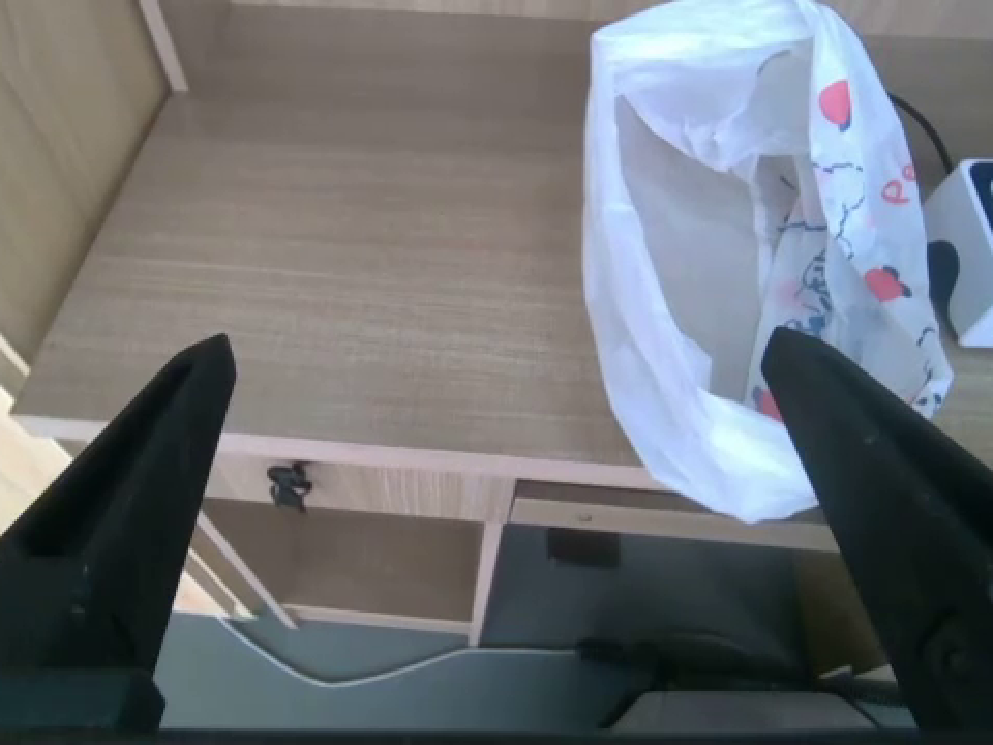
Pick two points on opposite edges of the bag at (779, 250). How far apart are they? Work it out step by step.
Real size: about 21.6 cm
Edge pixels: (584, 286), (924, 224)
Size in the image = sqrt((924 - 584)^2 + (286 - 224)^2) = 346 px
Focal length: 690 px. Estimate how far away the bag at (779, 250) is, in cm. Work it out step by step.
Depth = focal length * real size / size in the image = 690 * 21.6 / 346 = 43.1 cm
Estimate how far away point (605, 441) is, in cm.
40.0
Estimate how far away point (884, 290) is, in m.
0.400
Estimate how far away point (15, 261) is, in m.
0.431
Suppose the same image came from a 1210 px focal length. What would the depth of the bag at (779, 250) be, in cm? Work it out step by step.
Depth = focal length * real size / size in the image = 1210 * 21.6 / 346 = 75.5 cm
